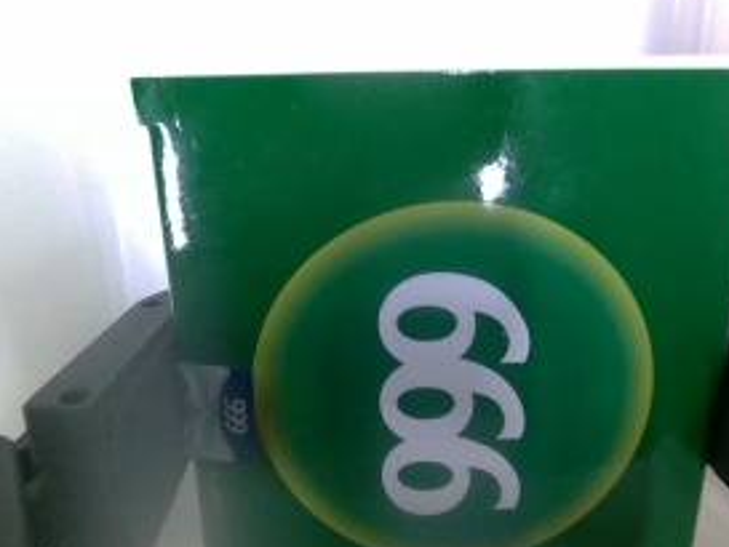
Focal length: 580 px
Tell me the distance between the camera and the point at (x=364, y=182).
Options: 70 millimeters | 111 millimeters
70 millimeters
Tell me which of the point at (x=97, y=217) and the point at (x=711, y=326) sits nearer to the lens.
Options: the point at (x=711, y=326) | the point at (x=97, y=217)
the point at (x=711, y=326)
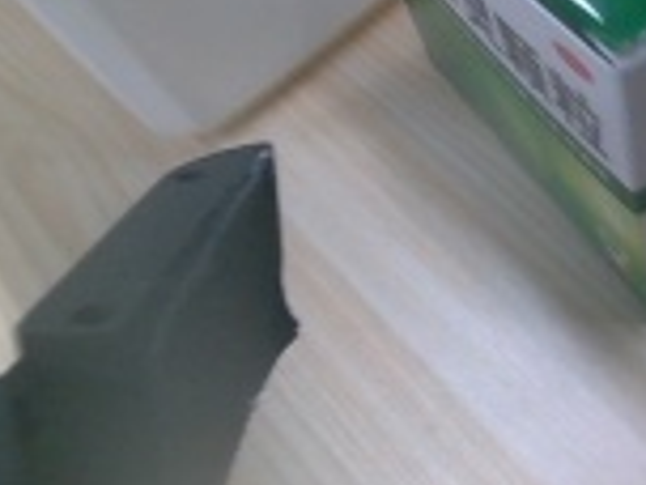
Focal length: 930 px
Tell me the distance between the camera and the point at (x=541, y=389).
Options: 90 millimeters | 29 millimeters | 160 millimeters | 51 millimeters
160 millimeters
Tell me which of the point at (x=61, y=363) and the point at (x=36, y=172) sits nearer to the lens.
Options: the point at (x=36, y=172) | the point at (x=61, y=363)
the point at (x=61, y=363)
